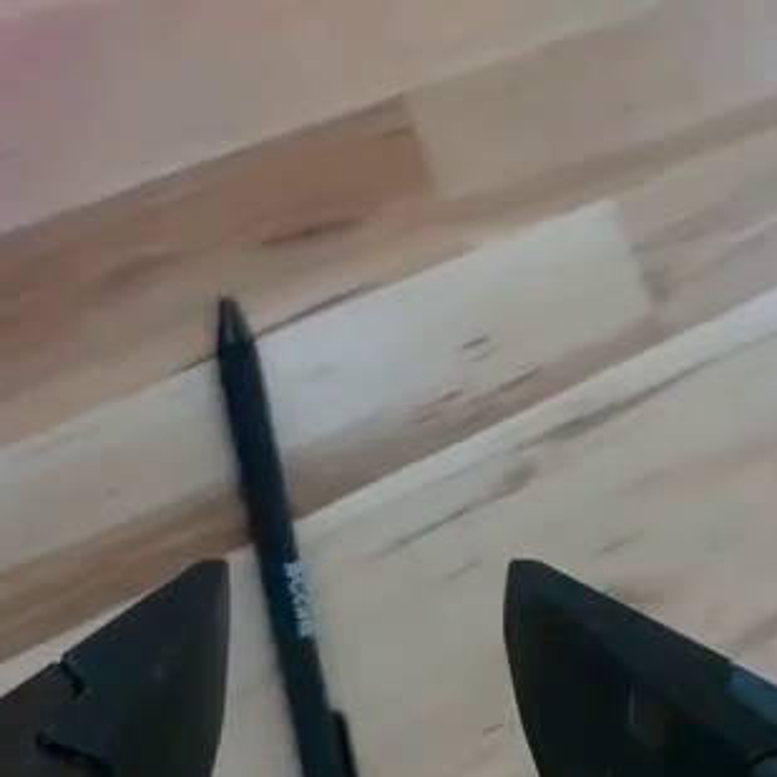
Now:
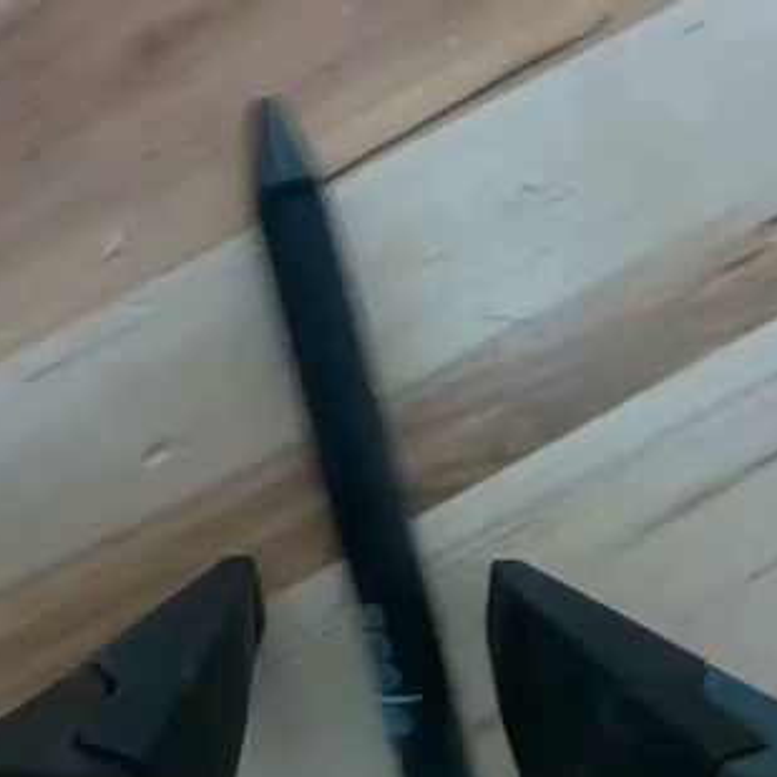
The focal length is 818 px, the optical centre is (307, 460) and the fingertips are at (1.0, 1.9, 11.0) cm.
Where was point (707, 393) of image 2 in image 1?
[410, 485]
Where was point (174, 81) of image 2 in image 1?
[136, 295]
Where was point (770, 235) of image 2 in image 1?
[446, 403]
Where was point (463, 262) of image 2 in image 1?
[288, 404]
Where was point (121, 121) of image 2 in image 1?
[104, 313]
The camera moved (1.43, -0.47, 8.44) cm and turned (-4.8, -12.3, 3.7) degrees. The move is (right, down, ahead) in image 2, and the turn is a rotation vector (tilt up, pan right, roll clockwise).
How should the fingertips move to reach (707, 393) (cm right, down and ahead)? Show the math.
Match in image 1: (410, 485)
Lens distortion: small
Without the rotation = (410, 485) rotated by (4.8, 12.3, -3.7) degrees = (596, 403)
Parallax in x = 596 - 707 = -111 px
Pixels from centre = 596 - 307 = 289 px
Depth = (focal length × move right - pixels from centre × move ahead) / parallax = (818 × 1.43 - 289 × 8.44) / (-111) = (1169.74 - 2439.16) / (-111) = -1269.42 / (-111) = 11.4 cm
Right of the camera = (x - centre x) × depth / focal length = (707 - 307) × 11.4 / 818 = 5.6 cm
Down from the camera = (y - centre y) × depth / focal length = (393 - 460) × 11.4 / 818 = -0.9 cm
From the fingertips = (right, down, depth) - fingertips = (5.6, -0.9, 11.4) - (1.0, 1.9, 11.0) = (4.6, -2.8, 0.4) cm
Would closing now pinch that exact spot? no
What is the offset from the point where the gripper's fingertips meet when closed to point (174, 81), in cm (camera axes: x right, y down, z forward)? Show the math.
Match in image 1: (136, 295)
Lens distortion: small
Without the rotation = (136, 295) rotated by (4.8, 12.3, -3.7) degrees = (300, 233)
Parallax in y = 233 - 81 = 152 px
Pixels from centre = 233 - 460 = -227 px
Depth = (focal length × move down - pixels from centre × move ahead) / parallax = (818 × (-0.47) - (-227) × 8.44) / 152 = (-384.46 - (-1915.88)) / 152 = 1531.42 / 152 = 10.1 cm
Right of the camera = (x - centre x) × depth / focal length = (174 - 307) × 10.1 / 818 = -1.6 cm
Down from the camera = (y - centre y) × depth / focal length = (81 - 460) × 10.1 / 818 = -4.7 cm
From the fingertips = (right, down, depth) - fingertips = (-1.6, -4.7, 10.1) - (1.0, 1.9, 11.0) = (-2.6, -6.6, -0.9) cm
Would closing now pinch that exact spot? no
